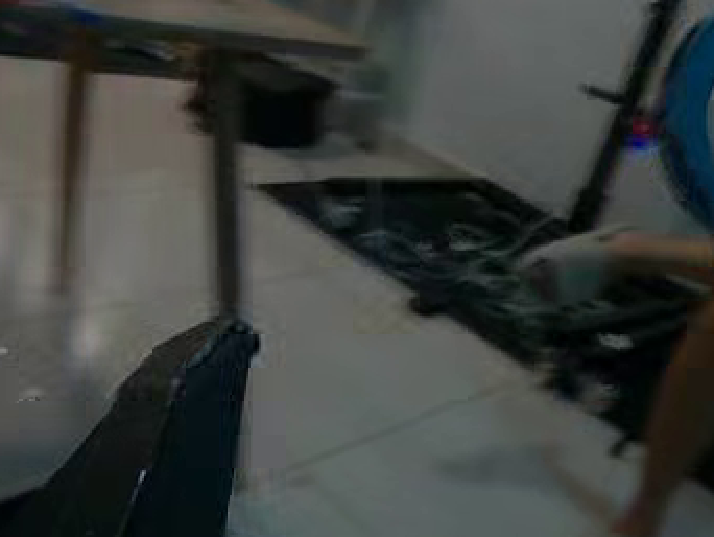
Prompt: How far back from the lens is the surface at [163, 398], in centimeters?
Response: 8.6

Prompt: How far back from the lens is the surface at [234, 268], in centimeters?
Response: 122.5

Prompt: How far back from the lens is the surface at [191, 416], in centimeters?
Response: 8.9

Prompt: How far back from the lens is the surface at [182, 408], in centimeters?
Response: 8.8

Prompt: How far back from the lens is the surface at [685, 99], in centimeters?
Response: 16.1

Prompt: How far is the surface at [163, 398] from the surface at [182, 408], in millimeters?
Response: 2

